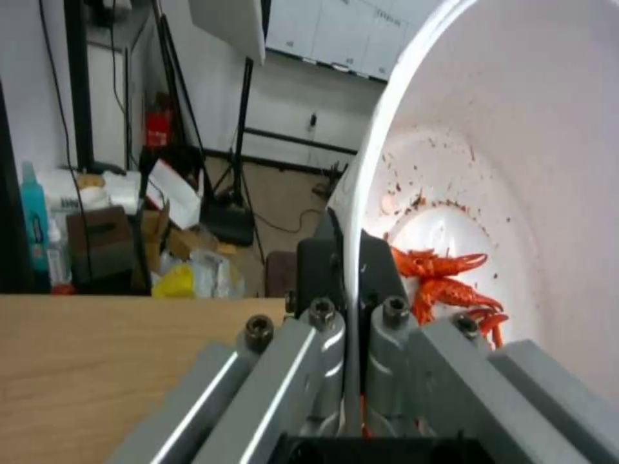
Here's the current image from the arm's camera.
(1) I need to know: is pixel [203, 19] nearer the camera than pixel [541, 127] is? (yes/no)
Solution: no
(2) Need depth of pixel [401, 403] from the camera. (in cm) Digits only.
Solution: 10
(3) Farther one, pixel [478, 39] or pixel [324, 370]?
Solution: pixel [478, 39]
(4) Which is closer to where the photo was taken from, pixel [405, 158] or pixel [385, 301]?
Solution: pixel [385, 301]
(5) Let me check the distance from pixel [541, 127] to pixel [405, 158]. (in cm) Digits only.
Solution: 9
